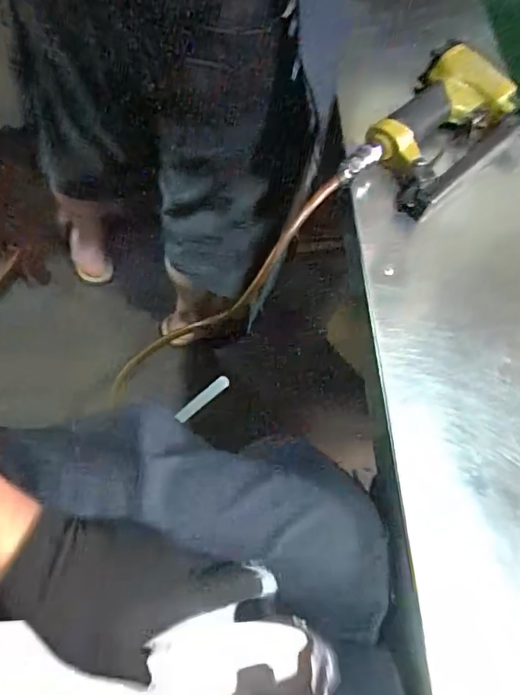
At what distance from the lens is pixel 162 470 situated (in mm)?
390

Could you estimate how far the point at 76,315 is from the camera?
1129 mm

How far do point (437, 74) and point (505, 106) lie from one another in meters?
0.081

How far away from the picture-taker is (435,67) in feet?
1.807

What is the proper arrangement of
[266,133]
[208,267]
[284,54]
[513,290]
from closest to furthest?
[513,290] < [284,54] < [266,133] < [208,267]

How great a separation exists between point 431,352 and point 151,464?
0.830 ft

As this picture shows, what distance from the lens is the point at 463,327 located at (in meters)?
0.455

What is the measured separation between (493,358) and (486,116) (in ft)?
0.919

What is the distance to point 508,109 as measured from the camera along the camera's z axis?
0.551 meters

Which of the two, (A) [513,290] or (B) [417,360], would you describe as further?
(A) [513,290]

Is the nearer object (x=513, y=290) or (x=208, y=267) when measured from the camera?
(x=513, y=290)

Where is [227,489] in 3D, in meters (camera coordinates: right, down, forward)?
(-0.025, 0.110, 0.387)

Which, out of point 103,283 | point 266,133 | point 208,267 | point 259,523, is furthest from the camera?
point 103,283

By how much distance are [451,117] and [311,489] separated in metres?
0.422

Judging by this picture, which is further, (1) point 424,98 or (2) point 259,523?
(1) point 424,98

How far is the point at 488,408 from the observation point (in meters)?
0.419

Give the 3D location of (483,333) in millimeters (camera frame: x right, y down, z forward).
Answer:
(200, -13, 454)

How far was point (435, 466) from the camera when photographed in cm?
39.3

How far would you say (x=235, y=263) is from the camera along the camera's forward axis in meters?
0.844

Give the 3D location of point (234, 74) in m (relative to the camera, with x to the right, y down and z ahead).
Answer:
(-0.029, -0.309, 0.583)

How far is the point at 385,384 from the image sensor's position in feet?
1.373

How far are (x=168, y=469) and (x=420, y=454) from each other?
0.199 meters

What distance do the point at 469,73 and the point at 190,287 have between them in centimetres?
52.8
